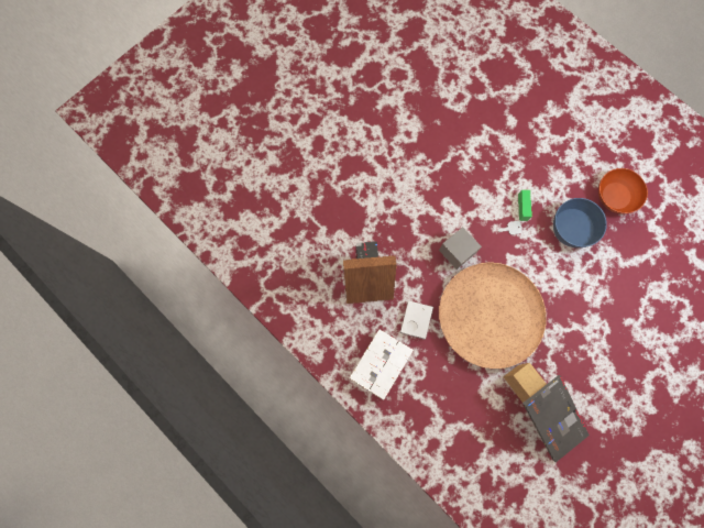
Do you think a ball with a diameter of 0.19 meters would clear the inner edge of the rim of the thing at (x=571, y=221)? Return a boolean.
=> False
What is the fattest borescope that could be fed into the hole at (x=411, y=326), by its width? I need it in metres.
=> Approx. 0.02 meters.
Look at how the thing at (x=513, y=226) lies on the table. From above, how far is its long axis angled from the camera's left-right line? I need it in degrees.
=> Approx. 8 deg.
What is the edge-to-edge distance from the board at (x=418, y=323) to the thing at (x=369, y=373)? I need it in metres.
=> Approx. 0.02 meters.
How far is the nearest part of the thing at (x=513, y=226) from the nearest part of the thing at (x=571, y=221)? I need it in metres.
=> Approx. 0.06 meters.
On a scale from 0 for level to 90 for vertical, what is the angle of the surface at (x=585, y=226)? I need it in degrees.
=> Approx. 1 deg.
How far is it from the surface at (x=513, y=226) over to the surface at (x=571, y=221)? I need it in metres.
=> Approx. 0.12 meters.
